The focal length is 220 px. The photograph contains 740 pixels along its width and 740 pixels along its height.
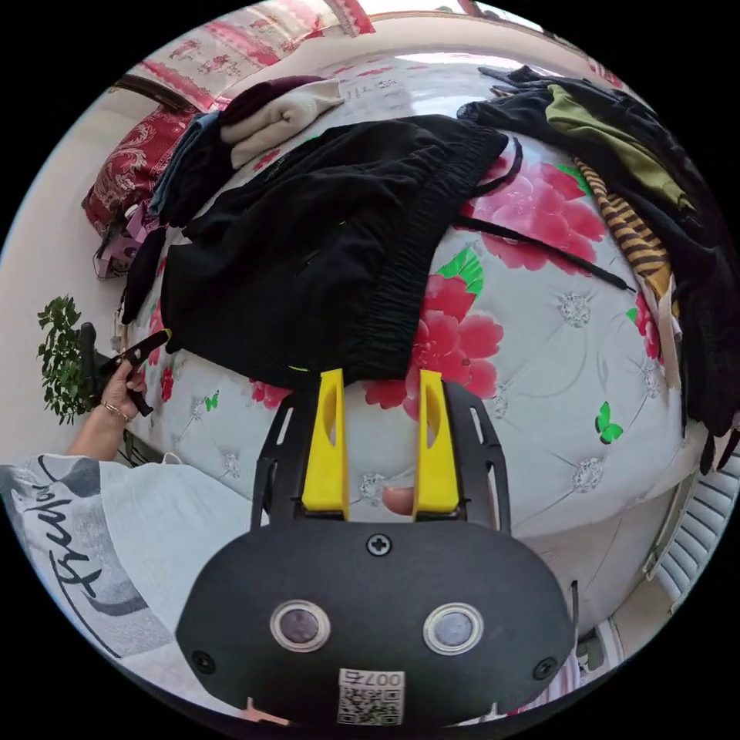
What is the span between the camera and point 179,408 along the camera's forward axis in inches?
11.54

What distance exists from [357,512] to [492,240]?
27.5 cm

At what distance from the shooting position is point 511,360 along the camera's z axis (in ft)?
0.479

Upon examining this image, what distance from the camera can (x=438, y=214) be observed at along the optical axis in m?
0.164

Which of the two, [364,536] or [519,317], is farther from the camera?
[519,317]

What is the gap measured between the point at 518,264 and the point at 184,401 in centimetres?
48.1

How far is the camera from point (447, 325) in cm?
16.6

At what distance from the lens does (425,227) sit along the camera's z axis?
0.167m

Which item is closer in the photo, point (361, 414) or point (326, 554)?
point (326, 554)

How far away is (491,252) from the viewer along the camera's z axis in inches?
6.04

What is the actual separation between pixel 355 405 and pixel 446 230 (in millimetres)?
182

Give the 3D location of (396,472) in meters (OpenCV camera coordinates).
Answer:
(0.023, 0.078, 0.169)

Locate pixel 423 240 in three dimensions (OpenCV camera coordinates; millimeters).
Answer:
(49, -121, 168)

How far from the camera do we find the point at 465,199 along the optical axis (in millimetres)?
159

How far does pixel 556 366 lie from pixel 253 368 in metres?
0.286

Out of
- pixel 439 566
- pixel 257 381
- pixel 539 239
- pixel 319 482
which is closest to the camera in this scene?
pixel 439 566

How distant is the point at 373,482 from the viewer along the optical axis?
0.175 metres

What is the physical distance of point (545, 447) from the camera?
0.424 ft

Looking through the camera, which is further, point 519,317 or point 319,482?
point 519,317

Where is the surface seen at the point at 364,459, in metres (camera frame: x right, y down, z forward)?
(-0.004, 0.071, 0.179)

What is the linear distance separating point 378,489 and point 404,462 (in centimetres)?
3.5

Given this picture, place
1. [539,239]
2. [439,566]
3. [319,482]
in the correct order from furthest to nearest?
1. [539,239]
2. [319,482]
3. [439,566]
